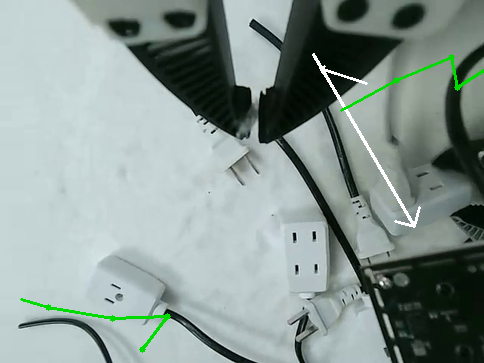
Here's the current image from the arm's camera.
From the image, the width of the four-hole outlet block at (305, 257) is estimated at 2.7 centimetres.
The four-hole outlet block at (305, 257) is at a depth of 21.4 centimetres.
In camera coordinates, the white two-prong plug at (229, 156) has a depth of 21.7 centimetres.
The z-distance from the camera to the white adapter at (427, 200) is 17.6 centimetres.
